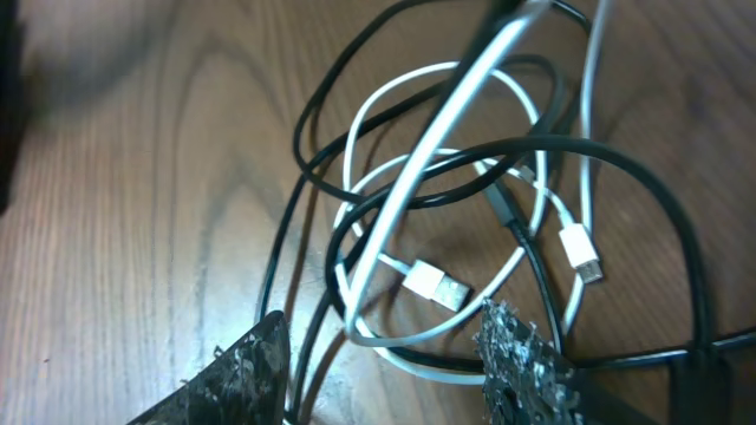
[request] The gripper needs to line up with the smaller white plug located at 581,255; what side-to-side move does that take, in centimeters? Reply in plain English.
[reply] That's 8 centimetres right.
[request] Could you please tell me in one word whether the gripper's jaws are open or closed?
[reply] Open
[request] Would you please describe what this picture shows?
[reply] A dark two-fingered gripper is held over a tangle of black and white cables, some with white plugs, on a brown wood-grain surface.
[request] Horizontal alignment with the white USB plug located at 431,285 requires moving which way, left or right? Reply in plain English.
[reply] Right, as far as I can tell.
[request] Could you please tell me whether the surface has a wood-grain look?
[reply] Yes, the surface has a brown wood-grain look.
